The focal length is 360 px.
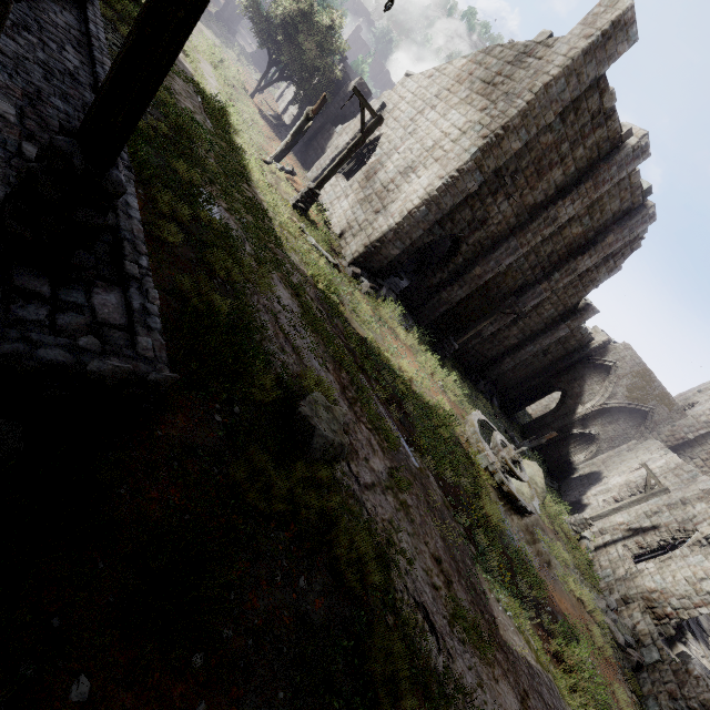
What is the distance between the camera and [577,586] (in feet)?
39.0

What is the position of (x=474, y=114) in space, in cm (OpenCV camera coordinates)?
(490, -987, 1459)

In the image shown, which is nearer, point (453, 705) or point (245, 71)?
point (453, 705)

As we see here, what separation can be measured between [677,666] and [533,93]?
1877 centimetres

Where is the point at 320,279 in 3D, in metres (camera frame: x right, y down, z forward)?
(-1.17, -2.54, 11.87)

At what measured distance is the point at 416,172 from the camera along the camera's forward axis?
15.7 m

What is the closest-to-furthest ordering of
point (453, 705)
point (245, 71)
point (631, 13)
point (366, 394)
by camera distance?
point (453, 705) < point (366, 394) < point (631, 13) < point (245, 71)

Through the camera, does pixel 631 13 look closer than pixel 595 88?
Yes

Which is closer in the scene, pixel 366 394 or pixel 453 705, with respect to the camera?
pixel 453 705

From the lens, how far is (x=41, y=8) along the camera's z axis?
21.8ft

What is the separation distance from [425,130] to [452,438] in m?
14.1

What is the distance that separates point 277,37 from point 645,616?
33736mm

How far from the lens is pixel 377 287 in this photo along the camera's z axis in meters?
15.6

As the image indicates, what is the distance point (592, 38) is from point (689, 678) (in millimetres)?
19574

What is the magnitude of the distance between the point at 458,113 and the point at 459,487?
15212 mm

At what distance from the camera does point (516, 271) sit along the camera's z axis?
1894 centimetres

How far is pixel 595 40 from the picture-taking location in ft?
37.9

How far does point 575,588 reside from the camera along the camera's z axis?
11.4 meters

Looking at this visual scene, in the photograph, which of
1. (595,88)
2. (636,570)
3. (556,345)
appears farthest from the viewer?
(556,345)

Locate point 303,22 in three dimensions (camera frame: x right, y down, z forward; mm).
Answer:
(-3136, -20196, 21578)

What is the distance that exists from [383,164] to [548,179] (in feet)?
25.1

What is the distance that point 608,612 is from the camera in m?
12.4

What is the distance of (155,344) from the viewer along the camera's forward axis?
393cm
